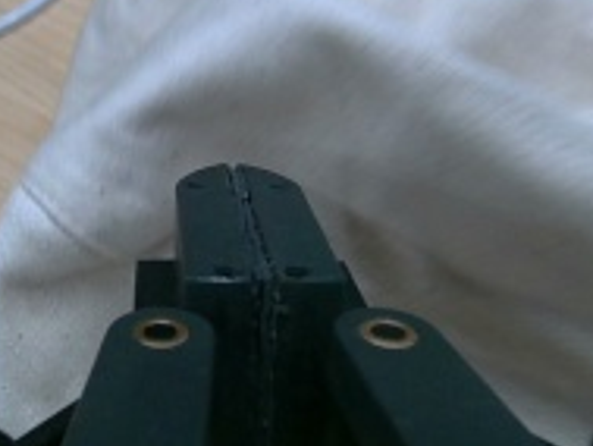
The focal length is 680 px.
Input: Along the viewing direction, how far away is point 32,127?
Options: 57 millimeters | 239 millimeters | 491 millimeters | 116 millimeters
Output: 239 millimeters
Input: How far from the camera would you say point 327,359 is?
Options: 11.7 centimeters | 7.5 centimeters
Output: 7.5 centimeters
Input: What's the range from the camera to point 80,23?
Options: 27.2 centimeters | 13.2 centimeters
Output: 27.2 centimeters
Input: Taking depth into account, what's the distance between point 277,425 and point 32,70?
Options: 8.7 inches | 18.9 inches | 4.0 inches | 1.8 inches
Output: 8.7 inches
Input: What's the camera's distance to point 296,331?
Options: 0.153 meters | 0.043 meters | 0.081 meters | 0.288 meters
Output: 0.081 meters
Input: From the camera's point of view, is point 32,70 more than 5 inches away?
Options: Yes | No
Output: Yes
